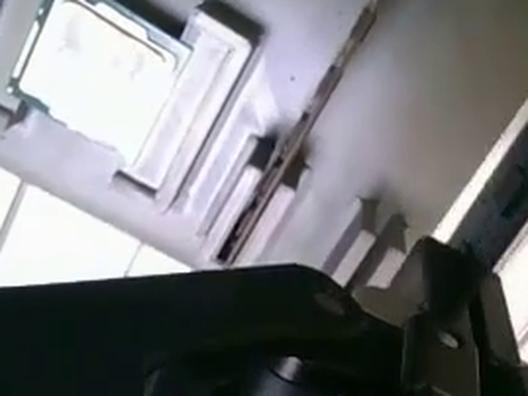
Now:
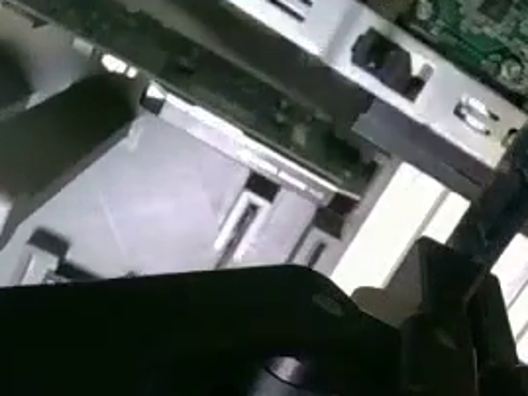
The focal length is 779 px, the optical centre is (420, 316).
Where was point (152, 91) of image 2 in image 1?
out of view
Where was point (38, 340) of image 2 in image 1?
on the gripper
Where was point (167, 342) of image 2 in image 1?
on the gripper
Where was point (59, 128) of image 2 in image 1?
out of view
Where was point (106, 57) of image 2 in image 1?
out of view
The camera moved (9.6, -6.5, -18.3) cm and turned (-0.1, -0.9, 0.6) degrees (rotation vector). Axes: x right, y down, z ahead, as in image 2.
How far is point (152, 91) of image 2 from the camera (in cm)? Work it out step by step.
Match in image 1: out of view, so can't triangulate
Depth ≈ 28.7 cm
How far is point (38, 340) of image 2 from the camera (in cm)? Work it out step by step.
Match in image 1: it moves with the camera, so can't triangulate
Depth ≈ 8.0 cm
